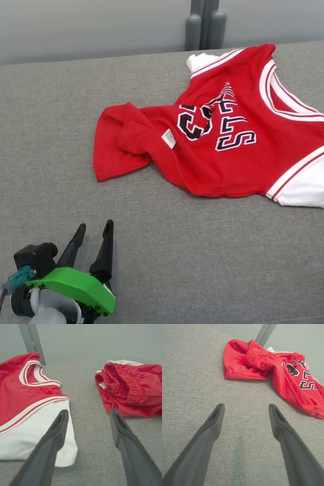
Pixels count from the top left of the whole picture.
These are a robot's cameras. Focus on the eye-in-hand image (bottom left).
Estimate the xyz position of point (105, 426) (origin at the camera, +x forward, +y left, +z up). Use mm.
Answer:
(199, -40, -34)

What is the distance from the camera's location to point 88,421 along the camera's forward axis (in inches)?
8.12

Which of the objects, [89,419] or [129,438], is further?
[89,419]

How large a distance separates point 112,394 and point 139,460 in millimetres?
174

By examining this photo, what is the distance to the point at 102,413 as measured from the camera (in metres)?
0.217

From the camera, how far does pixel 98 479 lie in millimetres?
148

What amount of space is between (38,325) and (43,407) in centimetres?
54.9

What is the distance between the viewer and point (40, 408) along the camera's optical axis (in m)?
0.207

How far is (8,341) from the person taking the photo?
0.591 metres

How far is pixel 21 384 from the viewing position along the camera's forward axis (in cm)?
28.4

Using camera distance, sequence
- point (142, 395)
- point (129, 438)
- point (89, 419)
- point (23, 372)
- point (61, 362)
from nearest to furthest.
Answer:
point (129, 438) < point (142, 395) < point (89, 419) < point (23, 372) < point (61, 362)

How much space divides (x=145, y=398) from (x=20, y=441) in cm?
18.7

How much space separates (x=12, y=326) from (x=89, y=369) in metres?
0.472

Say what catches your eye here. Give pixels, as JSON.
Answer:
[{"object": "white sleeve", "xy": [37, 438]}]

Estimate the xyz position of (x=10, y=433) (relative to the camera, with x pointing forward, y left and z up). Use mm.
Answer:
(183, 103, -42)

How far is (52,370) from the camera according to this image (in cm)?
36.0

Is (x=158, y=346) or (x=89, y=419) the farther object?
(x=158, y=346)

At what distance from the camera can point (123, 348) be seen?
695 mm
